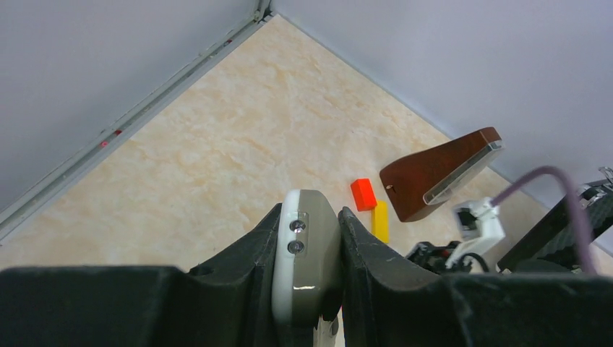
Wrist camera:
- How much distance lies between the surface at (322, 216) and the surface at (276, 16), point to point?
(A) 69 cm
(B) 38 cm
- A
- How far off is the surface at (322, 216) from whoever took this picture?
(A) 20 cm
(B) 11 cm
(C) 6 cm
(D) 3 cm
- B
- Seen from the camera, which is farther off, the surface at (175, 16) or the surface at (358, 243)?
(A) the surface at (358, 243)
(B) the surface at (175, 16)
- B
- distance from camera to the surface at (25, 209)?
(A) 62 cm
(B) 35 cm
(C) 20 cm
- B
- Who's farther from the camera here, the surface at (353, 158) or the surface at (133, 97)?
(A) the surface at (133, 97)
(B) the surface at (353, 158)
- B
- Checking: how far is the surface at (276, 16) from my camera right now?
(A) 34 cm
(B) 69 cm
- B
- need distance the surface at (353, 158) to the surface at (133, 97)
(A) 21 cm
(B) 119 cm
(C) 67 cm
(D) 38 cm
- D
